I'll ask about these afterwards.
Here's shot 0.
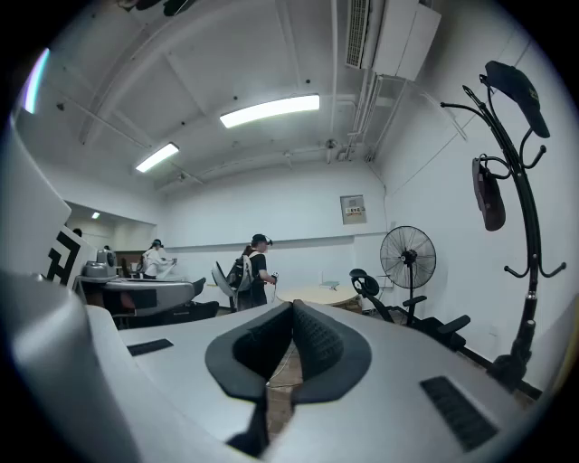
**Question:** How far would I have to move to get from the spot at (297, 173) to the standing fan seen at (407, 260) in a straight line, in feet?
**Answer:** Somewhere around 8.4 ft.

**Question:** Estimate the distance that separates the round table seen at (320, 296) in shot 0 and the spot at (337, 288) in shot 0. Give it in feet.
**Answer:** Straight line: 1.3 ft.

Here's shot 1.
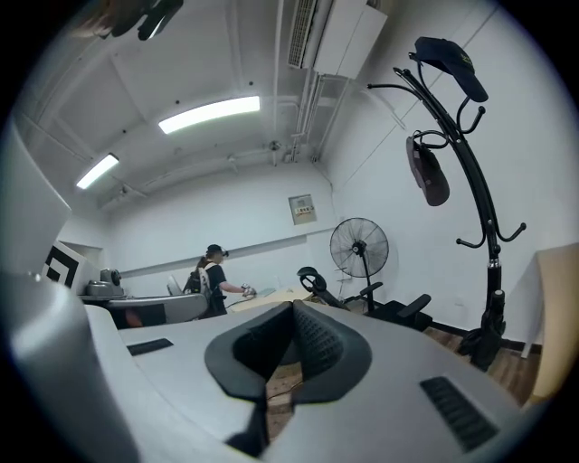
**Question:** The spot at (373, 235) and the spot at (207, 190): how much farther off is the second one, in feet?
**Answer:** The spot at (207, 190) sits 2.9 ft further back.

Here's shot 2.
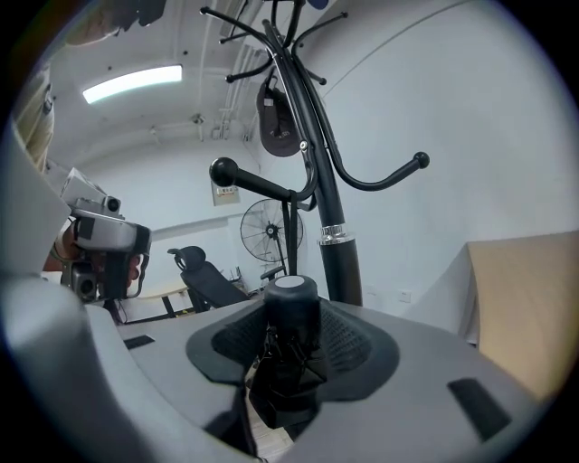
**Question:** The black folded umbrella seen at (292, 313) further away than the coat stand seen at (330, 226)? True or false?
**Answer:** false

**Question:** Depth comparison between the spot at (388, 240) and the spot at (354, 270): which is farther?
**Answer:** The spot at (388, 240), by depth.

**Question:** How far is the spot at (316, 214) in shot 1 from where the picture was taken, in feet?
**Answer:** It's 8.9 ft away.

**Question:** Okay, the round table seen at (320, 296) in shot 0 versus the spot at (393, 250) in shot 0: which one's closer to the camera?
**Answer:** The round table seen at (320, 296) in shot 0, I think.

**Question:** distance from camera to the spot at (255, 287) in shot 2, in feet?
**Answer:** Estimated at 8.0 ft.

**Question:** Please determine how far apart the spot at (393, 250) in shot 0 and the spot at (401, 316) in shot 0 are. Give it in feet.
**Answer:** Roughly 4.1 ft in a straight line.

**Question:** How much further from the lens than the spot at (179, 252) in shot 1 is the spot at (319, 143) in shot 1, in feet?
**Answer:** 1.2 ft farther.

